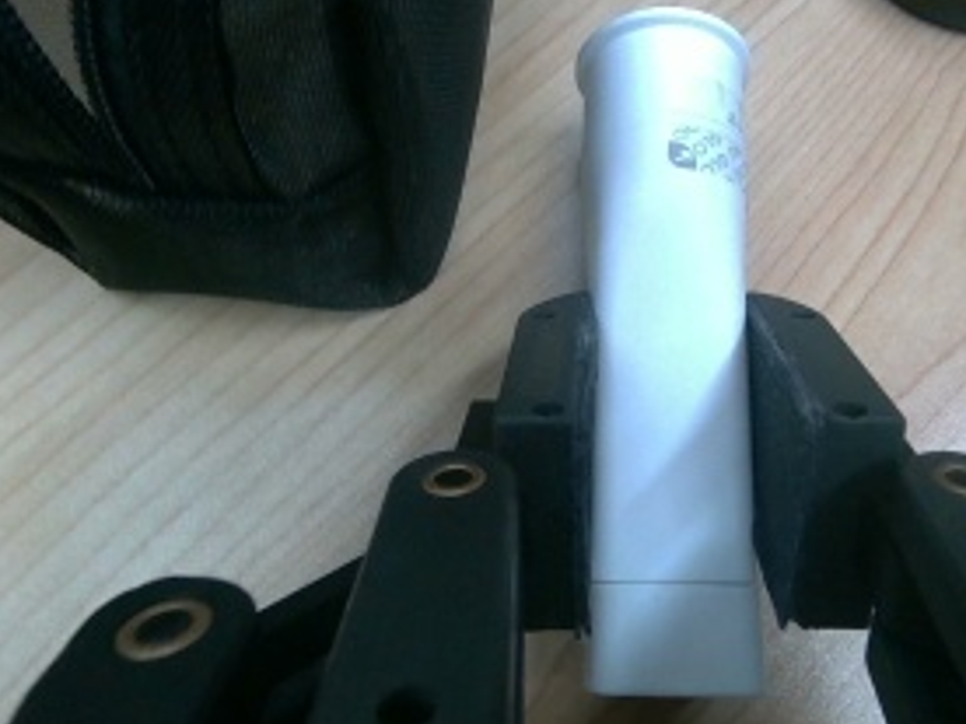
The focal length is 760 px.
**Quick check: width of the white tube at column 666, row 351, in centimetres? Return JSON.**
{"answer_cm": 1.7}

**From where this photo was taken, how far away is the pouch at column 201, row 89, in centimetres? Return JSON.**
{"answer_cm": 7.3}

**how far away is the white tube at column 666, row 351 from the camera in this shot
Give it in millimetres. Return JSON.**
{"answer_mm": 87}

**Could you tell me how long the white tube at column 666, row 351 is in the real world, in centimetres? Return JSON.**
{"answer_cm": 7.9}

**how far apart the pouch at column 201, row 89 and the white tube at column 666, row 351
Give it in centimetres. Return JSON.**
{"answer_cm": 5.5}

